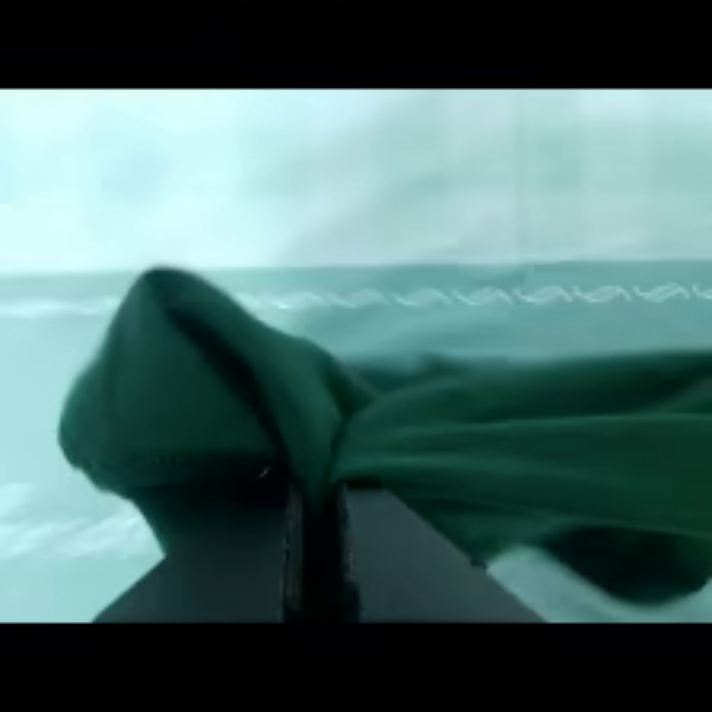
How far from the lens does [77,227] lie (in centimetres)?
41.0

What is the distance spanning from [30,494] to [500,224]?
0.969 ft

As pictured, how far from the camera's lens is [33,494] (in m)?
0.404

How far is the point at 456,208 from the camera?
0.428 m

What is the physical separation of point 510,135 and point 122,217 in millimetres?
221

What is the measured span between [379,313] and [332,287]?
3.0 centimetres

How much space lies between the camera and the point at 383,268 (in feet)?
1.386

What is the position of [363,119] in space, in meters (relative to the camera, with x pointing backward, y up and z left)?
(-0.429, 0.140, -0.018)

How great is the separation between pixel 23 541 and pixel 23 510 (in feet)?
0.055

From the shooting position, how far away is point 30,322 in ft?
1.333

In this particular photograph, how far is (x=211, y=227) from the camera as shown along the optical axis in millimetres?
416

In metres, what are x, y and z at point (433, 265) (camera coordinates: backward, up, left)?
(-0.425, 0.057, -0.057)

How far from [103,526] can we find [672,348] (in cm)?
33.0

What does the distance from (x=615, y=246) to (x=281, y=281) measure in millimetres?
191

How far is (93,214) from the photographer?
41.1 centimetres

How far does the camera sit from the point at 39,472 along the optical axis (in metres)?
0.405

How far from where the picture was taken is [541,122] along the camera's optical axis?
0.436 metres

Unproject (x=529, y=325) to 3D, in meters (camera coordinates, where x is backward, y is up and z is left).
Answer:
(-0.427, 0.024, -0.110)
